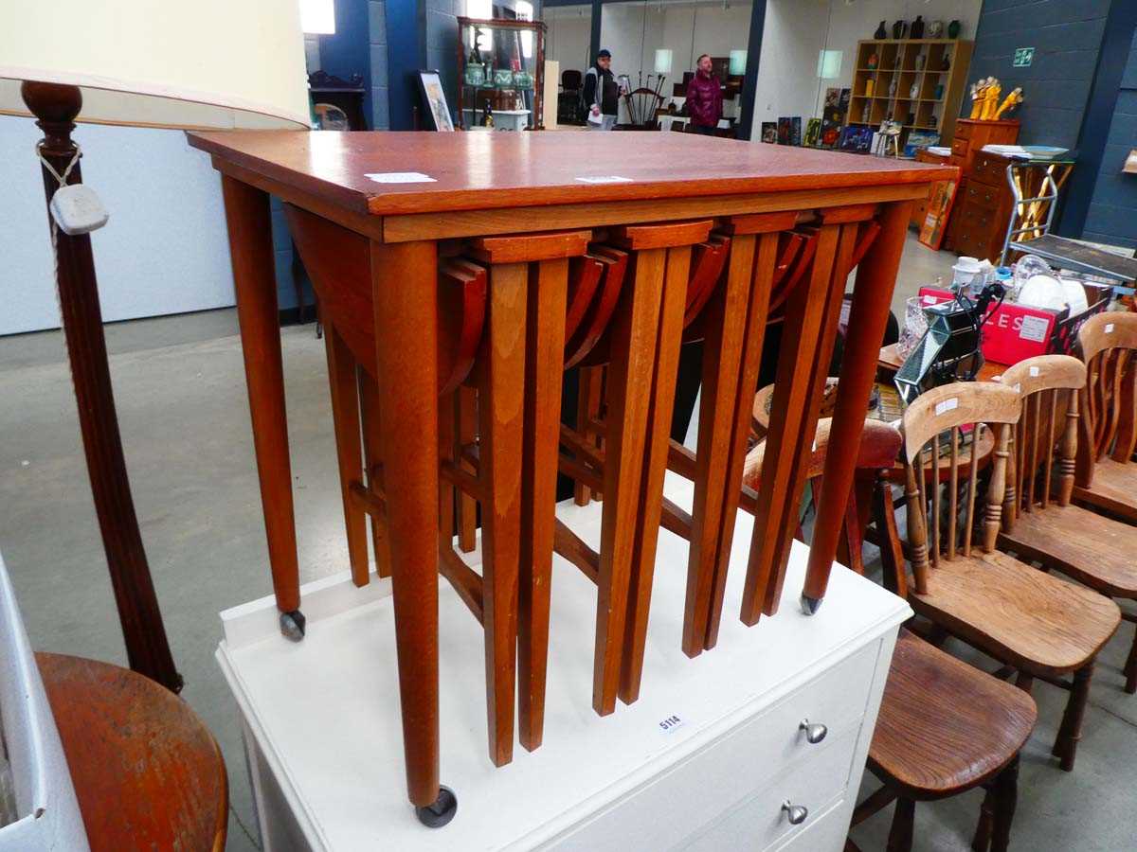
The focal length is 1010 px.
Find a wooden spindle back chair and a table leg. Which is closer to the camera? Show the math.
Wooden spindle back chair: at (985, 573), depth ≈ 195.3 cm
Table leg: at (411, 488), depth ≈ 81.0 cm
Depths: 81.0 < 195.3
Answer: table leg
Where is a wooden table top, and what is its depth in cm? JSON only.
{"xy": [540, 165], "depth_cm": 90.7}
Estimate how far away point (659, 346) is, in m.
0.915
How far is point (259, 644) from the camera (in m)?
1.162
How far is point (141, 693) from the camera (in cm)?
101.2
